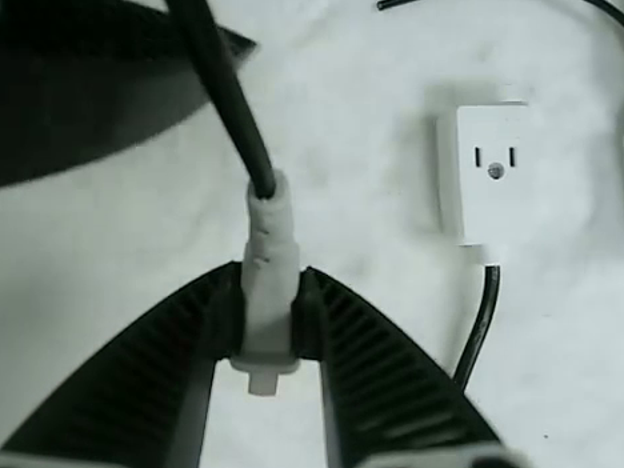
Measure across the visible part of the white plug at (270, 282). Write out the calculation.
True size ≈ 1.2 cm
Edges: (240, 279), (298, 285)
Size in pixels = √((298 - 240)² + (285 - 279)²) = 58 px
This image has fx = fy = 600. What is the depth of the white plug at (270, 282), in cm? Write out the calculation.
Distance from the camera = focal length × true size / size in pixels = 600 × 1.2 / 58 = 12.4 cm
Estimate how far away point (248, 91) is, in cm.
22.6
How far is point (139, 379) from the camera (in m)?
0.097
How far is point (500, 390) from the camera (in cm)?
21.7
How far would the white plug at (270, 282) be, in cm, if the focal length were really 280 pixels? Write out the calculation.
Distance from the camera = focal length × true size / size in pixels = 280 × 1.2 / 58 = 5.8 cm
